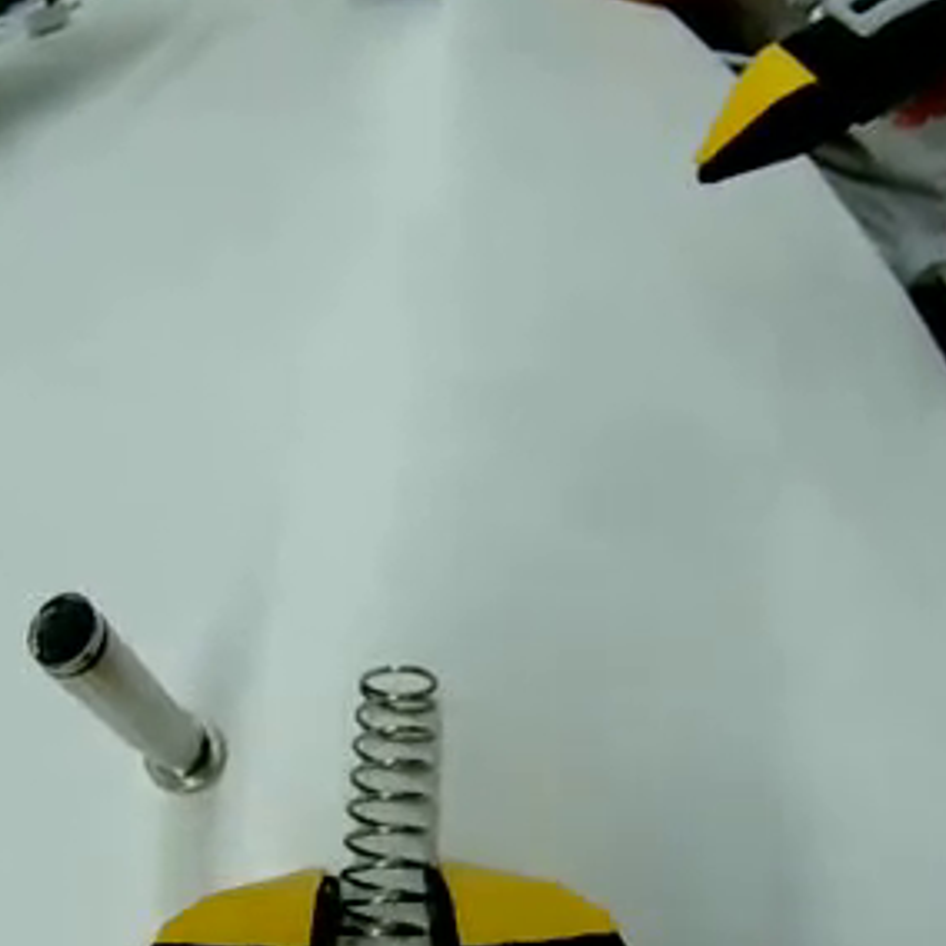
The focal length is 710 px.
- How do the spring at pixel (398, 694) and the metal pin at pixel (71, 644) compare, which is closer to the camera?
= metal pin
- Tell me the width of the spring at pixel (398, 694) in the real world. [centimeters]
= 1.6
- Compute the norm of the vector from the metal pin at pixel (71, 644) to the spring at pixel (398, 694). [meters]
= 0.073
